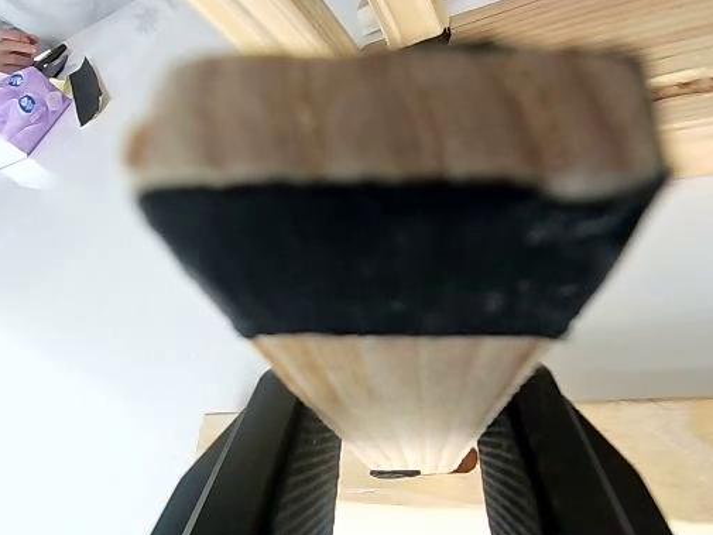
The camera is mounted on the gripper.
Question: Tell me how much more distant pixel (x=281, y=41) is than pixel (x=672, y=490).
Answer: 77 mm.

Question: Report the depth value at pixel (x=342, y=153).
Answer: 39 mm.

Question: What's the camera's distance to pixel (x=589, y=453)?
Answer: 55 mm.

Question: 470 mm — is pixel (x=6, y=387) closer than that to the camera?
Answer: Yes.

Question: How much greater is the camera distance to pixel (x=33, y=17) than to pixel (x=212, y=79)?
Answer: 991 mm.

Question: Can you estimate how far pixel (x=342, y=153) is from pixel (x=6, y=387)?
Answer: 399 mm.

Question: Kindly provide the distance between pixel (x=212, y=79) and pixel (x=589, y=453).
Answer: 64 mm.

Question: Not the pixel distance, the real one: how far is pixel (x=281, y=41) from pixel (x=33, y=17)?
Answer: 1164 mm.

